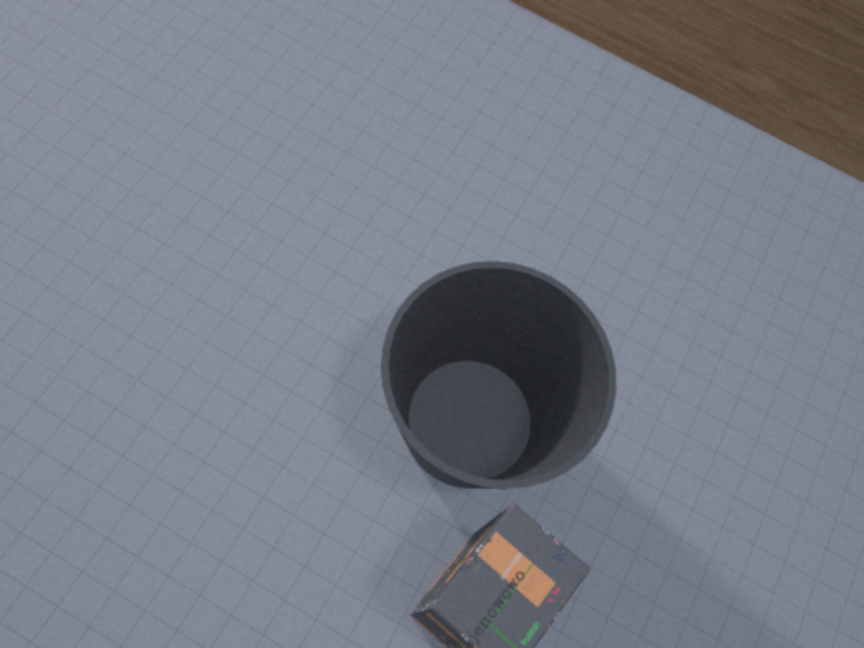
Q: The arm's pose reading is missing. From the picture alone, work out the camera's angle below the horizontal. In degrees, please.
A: 68
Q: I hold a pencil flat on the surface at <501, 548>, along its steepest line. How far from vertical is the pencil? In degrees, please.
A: 90
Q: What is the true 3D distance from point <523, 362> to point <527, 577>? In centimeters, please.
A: 12.1
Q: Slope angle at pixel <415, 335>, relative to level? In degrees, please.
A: 80
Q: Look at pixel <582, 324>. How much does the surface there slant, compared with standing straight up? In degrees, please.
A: 11
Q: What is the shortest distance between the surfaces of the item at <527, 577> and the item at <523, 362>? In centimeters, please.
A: 0.6
